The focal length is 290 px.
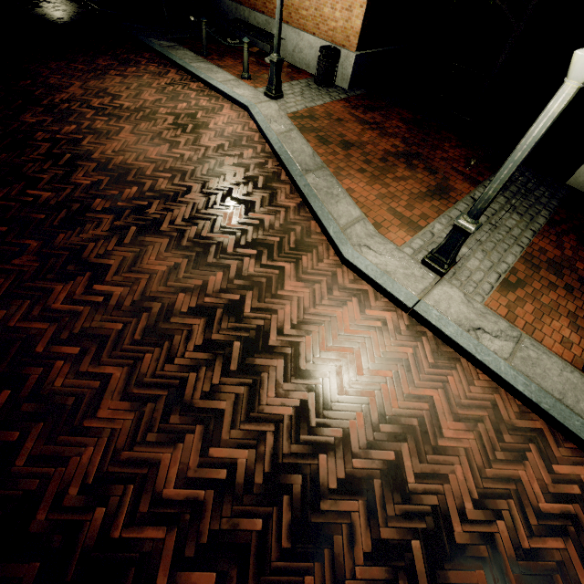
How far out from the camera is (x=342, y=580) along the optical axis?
7.63ft

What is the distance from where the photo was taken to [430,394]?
132 inches

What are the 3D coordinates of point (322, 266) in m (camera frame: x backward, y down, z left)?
(-4.37, -0.38, -0.46)

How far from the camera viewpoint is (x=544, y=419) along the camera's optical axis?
3.32m

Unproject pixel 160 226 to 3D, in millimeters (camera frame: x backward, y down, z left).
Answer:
(-4453, -995, 2011)

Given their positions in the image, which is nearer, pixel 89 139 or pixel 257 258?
pixel 257 258

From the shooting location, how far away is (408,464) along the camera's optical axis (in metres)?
2.89

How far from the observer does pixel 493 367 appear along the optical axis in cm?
351

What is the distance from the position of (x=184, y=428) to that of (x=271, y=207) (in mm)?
3636

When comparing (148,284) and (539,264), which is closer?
(148,284)

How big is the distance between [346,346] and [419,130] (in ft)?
22.1

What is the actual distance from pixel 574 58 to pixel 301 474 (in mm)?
4339

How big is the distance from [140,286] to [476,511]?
172 inches

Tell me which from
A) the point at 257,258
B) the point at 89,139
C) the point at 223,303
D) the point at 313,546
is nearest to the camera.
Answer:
the point at 313,546

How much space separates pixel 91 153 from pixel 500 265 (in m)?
7.36

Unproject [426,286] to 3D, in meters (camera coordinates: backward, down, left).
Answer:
(-4.18, -0.07, -1.93)

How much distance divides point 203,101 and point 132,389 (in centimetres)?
717

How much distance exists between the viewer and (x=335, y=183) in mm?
5508

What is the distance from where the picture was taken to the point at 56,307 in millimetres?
3432

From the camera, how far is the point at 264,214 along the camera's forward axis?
16.1 ft

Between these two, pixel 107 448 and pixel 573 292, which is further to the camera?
pixel 573 292

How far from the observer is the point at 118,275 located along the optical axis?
3.82m

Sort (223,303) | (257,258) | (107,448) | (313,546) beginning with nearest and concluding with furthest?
1. (313,546)
2. (107,448)
3. (223,303)
4. (257,258)
